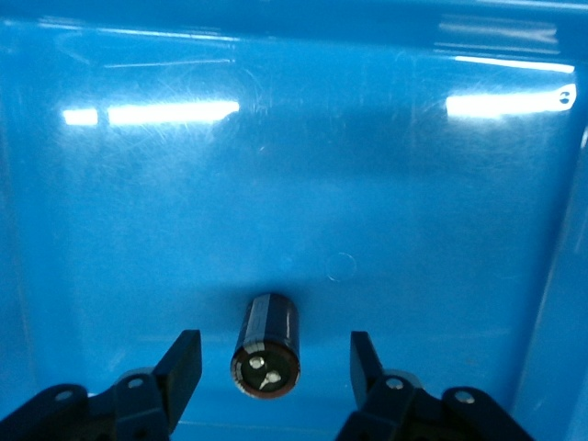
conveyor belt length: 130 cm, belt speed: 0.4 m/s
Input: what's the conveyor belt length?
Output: The conveyor belt is 130 cm long.
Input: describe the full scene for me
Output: A dark cylindrical component with two metal terminals on its end, which looks like a capacitor, lies in a shiny blue plastic bin. Two black gripper fingers come in from the bottom edge, one on each side of it. Bright overhead lights reflect off the scuffed blue surface.
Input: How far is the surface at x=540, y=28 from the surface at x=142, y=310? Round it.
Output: 23cm
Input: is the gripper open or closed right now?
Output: The gripper is open, with its fingers apart.
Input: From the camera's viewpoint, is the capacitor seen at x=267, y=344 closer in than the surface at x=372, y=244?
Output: yes
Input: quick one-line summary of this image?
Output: A black two-finger gripper is positioned around a dark cylindrical capacitor-like part in a blue plastic bin.
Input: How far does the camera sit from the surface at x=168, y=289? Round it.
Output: 19cm
